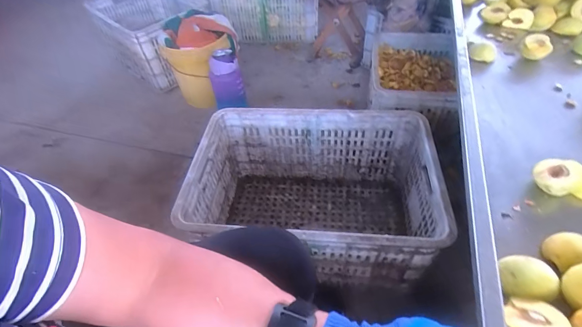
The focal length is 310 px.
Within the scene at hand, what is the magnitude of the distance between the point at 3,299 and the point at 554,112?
812mm

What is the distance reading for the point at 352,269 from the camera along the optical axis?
0.696 m

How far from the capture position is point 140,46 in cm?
129.5

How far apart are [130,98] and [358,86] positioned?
1.055m

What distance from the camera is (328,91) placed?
56.06 inches

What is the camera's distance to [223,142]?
871 millimetres

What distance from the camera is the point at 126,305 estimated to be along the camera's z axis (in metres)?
0.252

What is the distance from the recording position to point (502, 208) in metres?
0.449

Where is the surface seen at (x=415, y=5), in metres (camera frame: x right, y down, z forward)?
(0.399, -0.510, 1.007)

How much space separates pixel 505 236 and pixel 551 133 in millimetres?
272

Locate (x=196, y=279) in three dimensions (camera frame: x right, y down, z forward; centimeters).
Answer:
(-8.2, 10.1, 27.2)

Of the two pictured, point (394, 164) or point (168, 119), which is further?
point (168, 119)

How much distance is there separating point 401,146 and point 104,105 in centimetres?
139.1

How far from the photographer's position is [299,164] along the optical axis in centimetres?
95.7

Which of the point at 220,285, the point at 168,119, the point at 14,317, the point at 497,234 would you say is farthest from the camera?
the point at 168,119

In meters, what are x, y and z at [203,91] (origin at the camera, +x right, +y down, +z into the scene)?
(-0.360, -0.294, 1.282)

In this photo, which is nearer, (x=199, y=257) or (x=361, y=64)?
(x=199, y=257)

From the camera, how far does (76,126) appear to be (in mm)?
1384

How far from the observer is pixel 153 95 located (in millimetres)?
1394

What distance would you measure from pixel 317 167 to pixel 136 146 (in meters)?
0.756

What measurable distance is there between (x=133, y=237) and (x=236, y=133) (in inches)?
24.42

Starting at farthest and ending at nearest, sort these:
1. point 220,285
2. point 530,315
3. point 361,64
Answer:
point 361,64 > point 530,315 > point 220,285

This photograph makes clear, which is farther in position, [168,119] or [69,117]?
[69,117]
